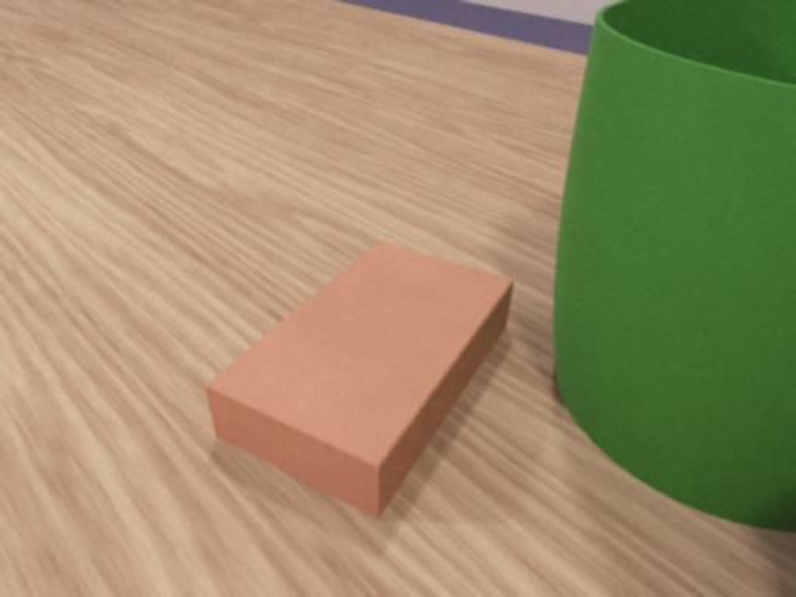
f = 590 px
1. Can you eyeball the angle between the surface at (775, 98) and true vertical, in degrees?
0°
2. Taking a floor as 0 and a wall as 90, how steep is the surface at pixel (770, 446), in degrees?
84°
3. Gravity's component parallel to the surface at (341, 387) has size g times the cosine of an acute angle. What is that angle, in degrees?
90°
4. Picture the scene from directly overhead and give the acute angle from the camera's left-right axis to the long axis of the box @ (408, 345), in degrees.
61°
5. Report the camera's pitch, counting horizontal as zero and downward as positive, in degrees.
35°
